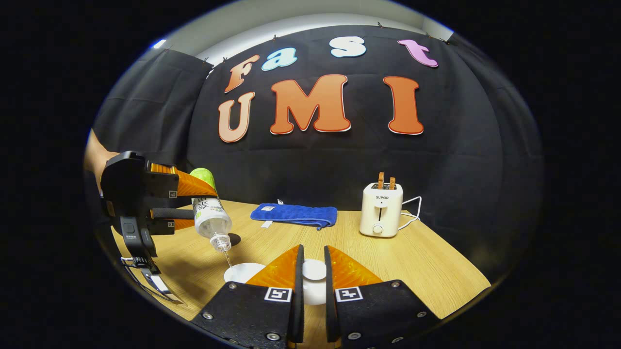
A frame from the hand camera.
Of the spot at pixel (234,288) and the spot at pixel (329,125), which is a longer way from the camera? Reply in plain English.
I'd go with the spot at pixel (329,125).

quick q: the spot at pixel (403,214) under 0.3 metres from the cam? Answer yes or no.
No.

In this image, which is closer: the spot at pixel (284,131) or the spot at pixel (244,233)? Reply in plain English.
The spot at pixel (244,233) is the nearer one.

Between the spot at pixel (324,87) and the spot at pixel (267,112), which is further from where the shot was taken? Reply in plain English.
My answer is the spot at pixel (267,112).

